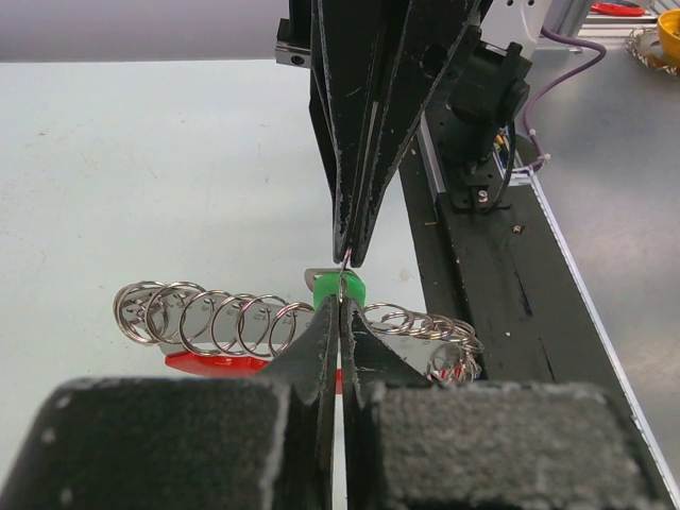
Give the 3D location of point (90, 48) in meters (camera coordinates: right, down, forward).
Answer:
(-0.419, -0.348, 0.681)

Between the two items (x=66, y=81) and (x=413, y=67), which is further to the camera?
(x=66, y=81)

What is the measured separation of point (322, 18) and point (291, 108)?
1.579ft

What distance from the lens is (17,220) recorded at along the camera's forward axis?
18.10 inches

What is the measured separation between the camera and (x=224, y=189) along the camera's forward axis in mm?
493

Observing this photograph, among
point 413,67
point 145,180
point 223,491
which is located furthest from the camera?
point 145,180

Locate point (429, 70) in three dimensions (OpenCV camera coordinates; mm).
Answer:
(27, -59, 131)

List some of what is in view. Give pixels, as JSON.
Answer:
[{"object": "green key", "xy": [354, 287]}]

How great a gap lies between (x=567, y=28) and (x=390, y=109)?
0.759 metres

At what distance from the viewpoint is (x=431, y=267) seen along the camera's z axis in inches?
17.59

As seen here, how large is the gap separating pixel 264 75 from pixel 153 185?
0.826ft

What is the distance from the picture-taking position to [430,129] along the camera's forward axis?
0.552 m

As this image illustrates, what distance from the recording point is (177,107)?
0.577 m

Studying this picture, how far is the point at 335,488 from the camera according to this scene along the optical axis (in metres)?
0.094

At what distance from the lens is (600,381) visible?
0.366 metres

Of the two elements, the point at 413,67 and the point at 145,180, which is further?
the point at 145,180

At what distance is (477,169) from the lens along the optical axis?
0.504m

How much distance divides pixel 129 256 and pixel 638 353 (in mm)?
514
